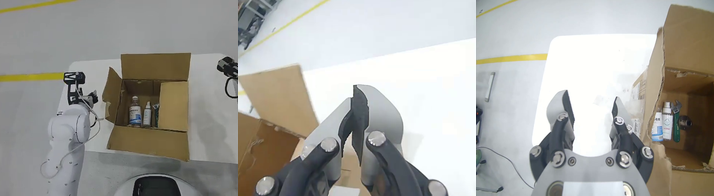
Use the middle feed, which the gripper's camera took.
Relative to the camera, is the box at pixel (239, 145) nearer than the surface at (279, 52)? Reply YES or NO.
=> YES
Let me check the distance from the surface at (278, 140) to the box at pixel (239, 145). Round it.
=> around 9 centimeters
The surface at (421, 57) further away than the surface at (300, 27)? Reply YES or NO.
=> NO
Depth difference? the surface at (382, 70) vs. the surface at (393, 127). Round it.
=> around 36 centimeters
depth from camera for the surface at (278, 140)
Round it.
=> around 48 centimeters
